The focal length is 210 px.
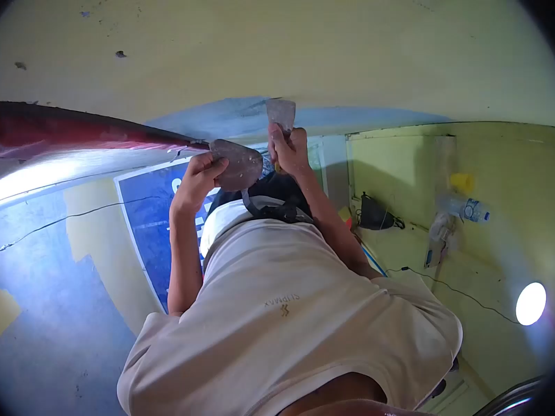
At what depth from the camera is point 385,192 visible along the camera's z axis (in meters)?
1.464

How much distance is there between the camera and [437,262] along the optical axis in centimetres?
92.6

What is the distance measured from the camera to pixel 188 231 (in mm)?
356

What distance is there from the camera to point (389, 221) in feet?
4.587

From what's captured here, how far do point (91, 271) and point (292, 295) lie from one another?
189.7 centimetres

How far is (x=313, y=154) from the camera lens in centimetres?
193.5

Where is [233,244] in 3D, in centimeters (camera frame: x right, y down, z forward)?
(-7.6, 6.4, 36.4)

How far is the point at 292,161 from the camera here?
385mm

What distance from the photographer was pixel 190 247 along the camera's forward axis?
14.36 inches

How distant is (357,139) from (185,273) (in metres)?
1.852

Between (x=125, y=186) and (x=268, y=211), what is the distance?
84.20 inches

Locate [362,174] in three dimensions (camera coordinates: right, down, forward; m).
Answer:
(0.776, -0.302, 1.805)

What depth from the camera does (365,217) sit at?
5.632 ft

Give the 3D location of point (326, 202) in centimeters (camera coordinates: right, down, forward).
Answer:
(10.0, -1.2, 42.8)

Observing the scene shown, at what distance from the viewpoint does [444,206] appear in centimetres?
81.6
